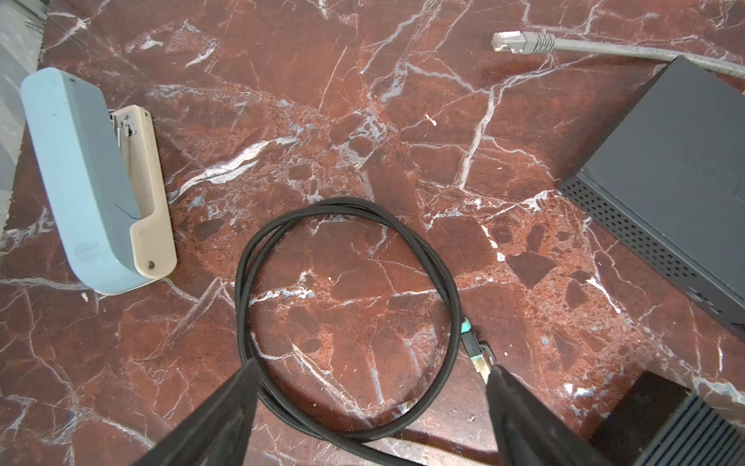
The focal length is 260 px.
[request] Using the camera on my hand, how far up or down is the black ribbed switch box at pixel <658, 181> from where I point? Reply in plain English.
[reply] Jog 4.2 cm up.
[request] What is the connector at pixel <524, 42>'s position relative to the fingertips, in the tool frame? Reply in plain English.
[reply] You'd move 11.6 cm to the right, 11.8 cm up and 16.8 cm forward.
[request] What's the left-right separation from the fingertips to the black ribbed switch box at pixel <658, 181>? Reply in plain English.
[reply] Approximately 17.9 cm to the right.
[request] What depth does the camera see the black ribbed switch box at pixel <658, 181> at? Reply in plain English.
[reply] About 16.1 cm.
